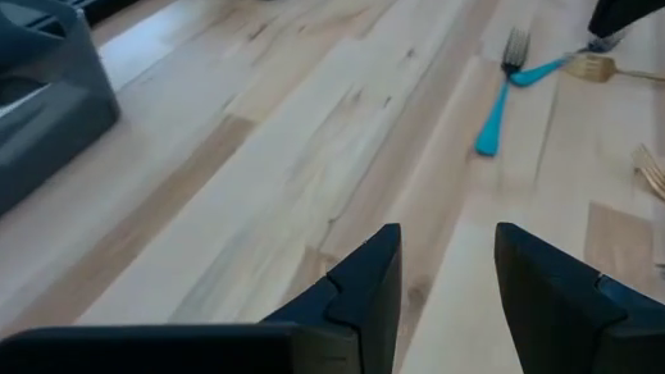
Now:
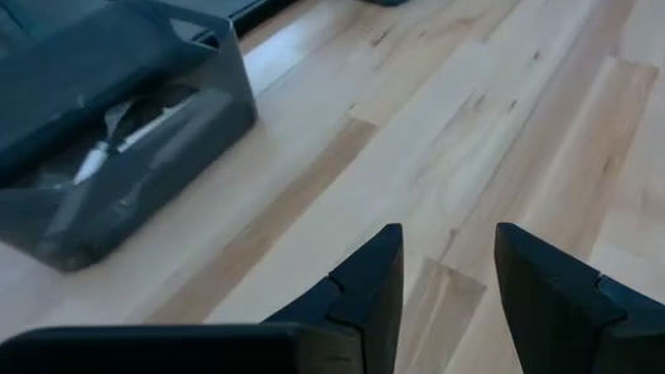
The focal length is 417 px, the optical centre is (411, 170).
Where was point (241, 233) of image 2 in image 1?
[106, 238]
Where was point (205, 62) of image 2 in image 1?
[49, 52]
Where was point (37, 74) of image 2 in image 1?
out of view
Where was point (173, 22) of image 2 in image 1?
[3, 6]
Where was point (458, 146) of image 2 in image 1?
[336, 140]
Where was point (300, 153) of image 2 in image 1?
[172, 151]
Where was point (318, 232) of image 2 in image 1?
[194, 231]
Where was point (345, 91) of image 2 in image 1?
[220, 86]
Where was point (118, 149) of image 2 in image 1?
out of view
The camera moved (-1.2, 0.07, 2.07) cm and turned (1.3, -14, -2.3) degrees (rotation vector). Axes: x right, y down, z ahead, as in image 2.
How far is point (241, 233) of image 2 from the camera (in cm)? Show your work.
Match in image 1: (106, 238)
Lens distortion: small
With the camera's turn undone = (106, 238) rotated by (-1.3, 14, 2.3) degrees = (238, 229)
Disparity in y = 229 - 233 = -4 px, too small to triangulate
Estimated depth ≈ 27.6 cm
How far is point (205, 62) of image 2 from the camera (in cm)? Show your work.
Match in image 1: (49, 52)
Lens distortion: small
With the camera's turn undone = (49, 52) rotated by (-1.3, 14, 2.3) degrees = (204, 69)
Disparity in y = 69 - 62 = 7 px, too small to triangulate
Estimated depth ≈ 35.9 cm
